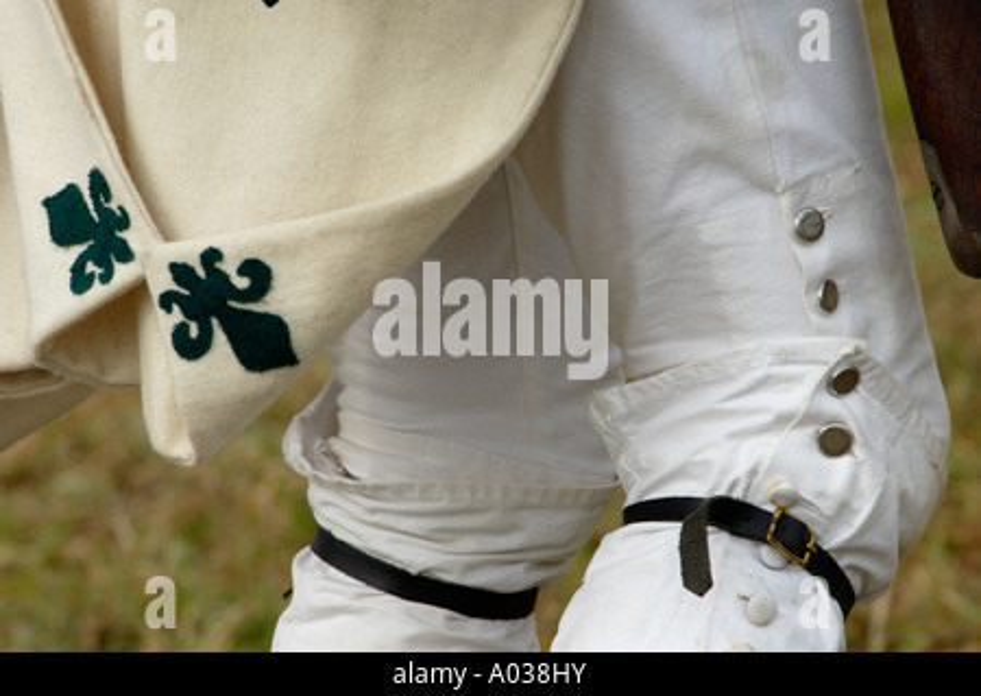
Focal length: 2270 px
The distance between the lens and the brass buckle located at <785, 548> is 47.7 inches.
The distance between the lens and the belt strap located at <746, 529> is 47.7 inches.
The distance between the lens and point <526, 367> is 57.6 inches.
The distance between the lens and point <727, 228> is 48.3 inches.
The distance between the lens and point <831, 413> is 47.7 inches.
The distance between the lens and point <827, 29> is 48.7 inches.
